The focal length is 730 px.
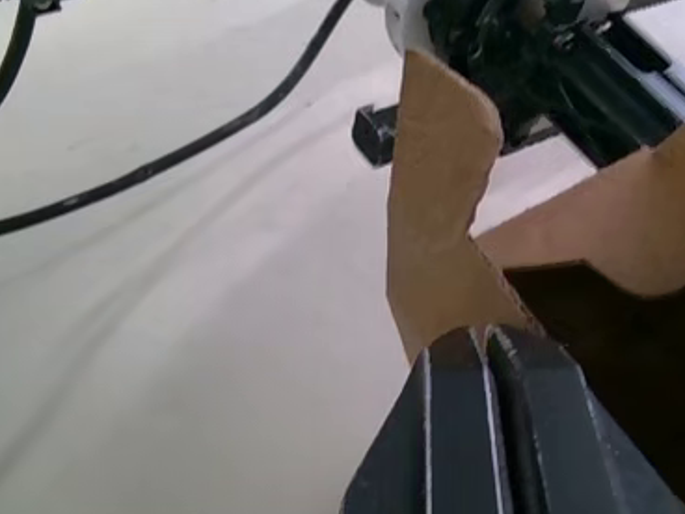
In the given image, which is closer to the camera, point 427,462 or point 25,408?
point 427,462

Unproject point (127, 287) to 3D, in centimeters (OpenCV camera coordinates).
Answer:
(-7.2, 1.1, 25.7)

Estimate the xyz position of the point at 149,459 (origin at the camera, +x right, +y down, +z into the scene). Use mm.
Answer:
(-54, 57, 211)

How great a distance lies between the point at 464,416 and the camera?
6.9 cm

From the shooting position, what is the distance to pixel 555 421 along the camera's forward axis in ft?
0.219

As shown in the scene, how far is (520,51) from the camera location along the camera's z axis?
177 mm

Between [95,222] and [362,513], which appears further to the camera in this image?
[95,222]

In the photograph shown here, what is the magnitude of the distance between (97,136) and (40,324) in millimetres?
86

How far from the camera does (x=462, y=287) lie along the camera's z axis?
0.115 m

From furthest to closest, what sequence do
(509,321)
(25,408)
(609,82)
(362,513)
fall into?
(25,408) → (609,82) → (509,321) → (362,513)

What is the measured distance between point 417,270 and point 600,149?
0.072m

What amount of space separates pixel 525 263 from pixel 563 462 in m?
0.064

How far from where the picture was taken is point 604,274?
4.74 inches

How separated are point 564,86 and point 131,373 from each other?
15.4 centimetres

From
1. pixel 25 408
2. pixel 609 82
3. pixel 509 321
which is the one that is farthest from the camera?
pixel 25 408

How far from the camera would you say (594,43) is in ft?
0.556

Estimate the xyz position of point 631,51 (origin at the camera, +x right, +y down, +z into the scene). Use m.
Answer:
(0.069, -0.049, 0.171)

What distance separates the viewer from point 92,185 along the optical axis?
29.0 cm

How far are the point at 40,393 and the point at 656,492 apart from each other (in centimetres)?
21.6

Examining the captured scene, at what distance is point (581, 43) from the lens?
0.170m

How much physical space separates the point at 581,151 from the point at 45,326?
183mm

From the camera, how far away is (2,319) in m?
0.262

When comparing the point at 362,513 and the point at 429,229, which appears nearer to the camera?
the point at 362,513
